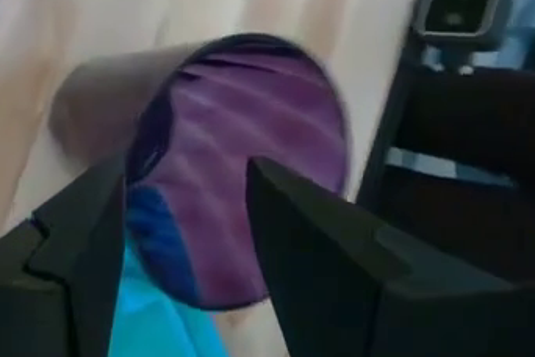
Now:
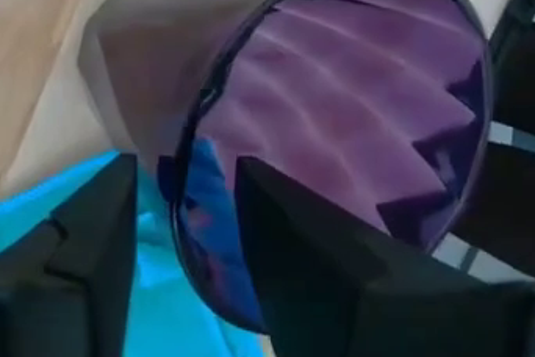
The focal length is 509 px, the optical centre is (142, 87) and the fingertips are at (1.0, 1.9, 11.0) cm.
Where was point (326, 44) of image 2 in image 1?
[241, 102]
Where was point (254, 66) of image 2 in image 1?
[190, 123]
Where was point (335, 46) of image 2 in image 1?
[248, 102]
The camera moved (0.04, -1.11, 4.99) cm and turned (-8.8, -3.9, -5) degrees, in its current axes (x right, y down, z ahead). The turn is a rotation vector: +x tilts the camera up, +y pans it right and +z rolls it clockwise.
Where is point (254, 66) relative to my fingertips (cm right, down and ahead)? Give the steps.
Match in image 1: (190, 123)
Lens distortion: small
Without the rotation = (190, 123) rotated by (8.8, 3.9, 5) degrees = (225, 50)
Parallax in x = 225 − 254 = -29 px
Pixels from centre = 225 − 142 = 83 px
Depth = (focal length × move right − pixels from centre × move ahead) / parallax = (509 × 0.04 − 83 × 4.99) / (-29) = (20.36 − 414.17) / (-29) = -393.81 / (-29) = 13.6 cm
Right of the camera = (x − centre x) × depth / focal length = (254 − 142) × 13.6 / 509 = 3.0 cm
Down from the camera = (y − centre y) × depth / focal length = (66 − 87) × 13.6 / 509 = -0.6 cm
From the fingertips = (right, down, depth) − fingertips = (3.0, -0.6, 13.6) − (1.0, 1.9, 11.0) = (2.0, -2.5, 2.6) cm
Would closing now pinch that exact spot? no
